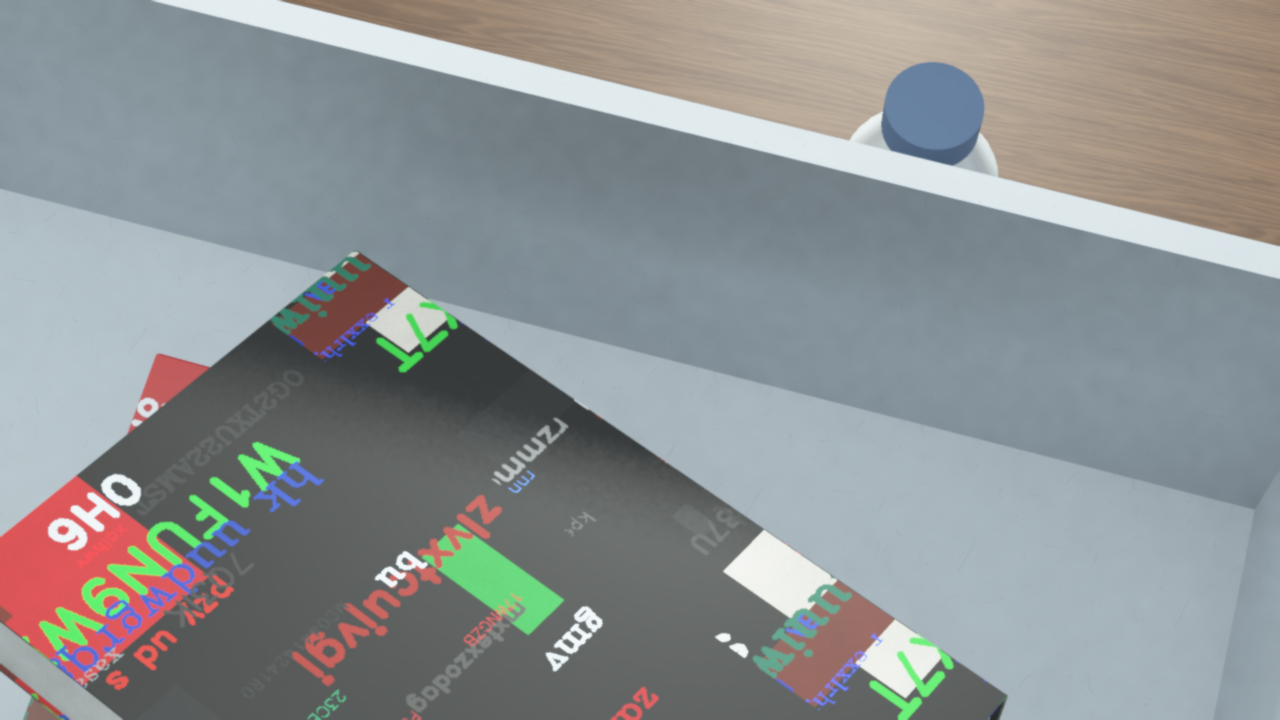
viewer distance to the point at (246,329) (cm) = 94
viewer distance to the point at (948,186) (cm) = 77
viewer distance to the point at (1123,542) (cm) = 91
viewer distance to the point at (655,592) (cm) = 75
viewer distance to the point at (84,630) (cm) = 73
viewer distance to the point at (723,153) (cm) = 79
